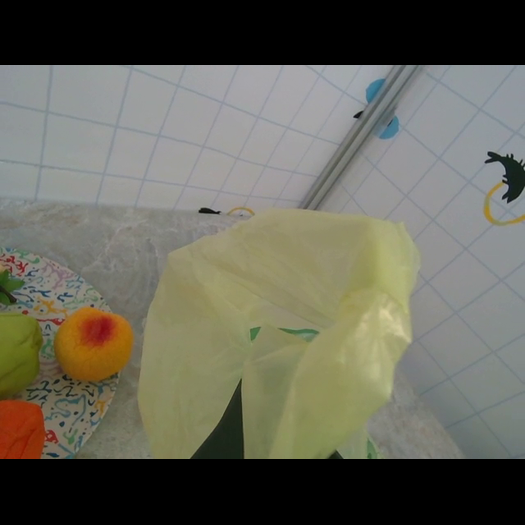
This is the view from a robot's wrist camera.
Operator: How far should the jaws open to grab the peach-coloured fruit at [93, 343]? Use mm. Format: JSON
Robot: {"result_mm": 63}
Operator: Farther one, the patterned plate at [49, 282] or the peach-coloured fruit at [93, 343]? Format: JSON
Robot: {"result": "patterned plate"}
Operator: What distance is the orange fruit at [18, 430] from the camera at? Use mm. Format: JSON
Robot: {"result_mm": 206}
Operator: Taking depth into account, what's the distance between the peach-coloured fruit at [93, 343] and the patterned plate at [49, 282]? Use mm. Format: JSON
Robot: {"result_mm": 128}
